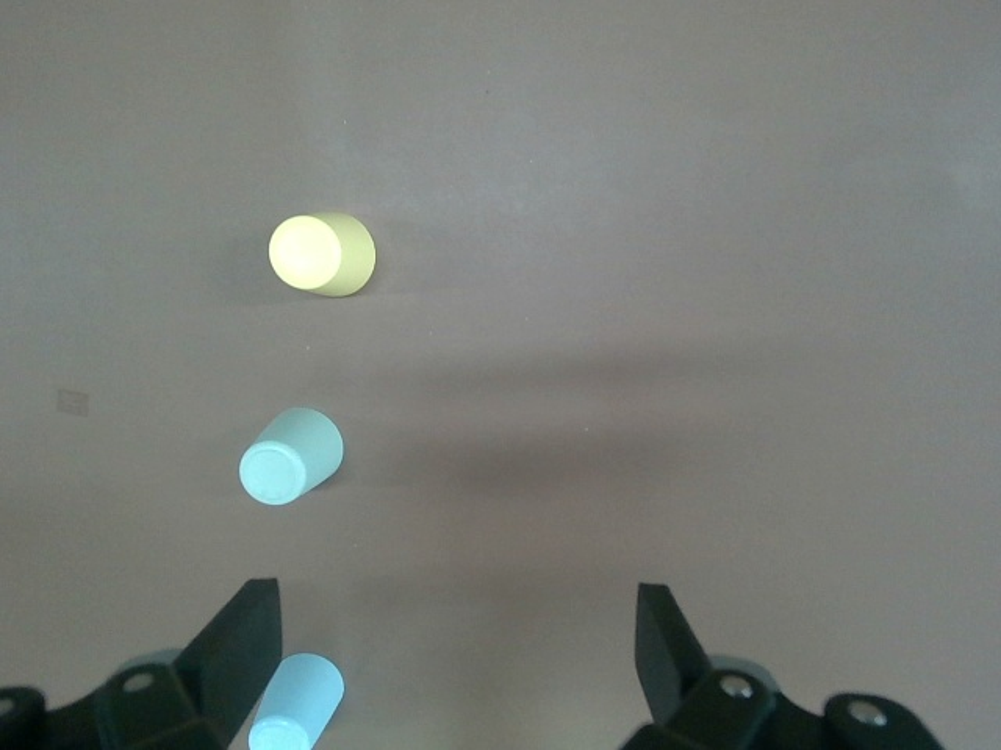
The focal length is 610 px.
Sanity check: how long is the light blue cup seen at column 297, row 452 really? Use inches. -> around 3.8 inches
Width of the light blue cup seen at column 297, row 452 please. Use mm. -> around 62 millimeters
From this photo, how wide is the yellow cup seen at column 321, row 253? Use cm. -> around 6.3 centimeters
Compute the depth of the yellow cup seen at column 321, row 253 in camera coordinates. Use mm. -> around 468 millimeters
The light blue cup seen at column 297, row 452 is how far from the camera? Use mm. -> around 504 millimeters
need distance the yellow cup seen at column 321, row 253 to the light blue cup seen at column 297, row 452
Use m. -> around 0.165 meters
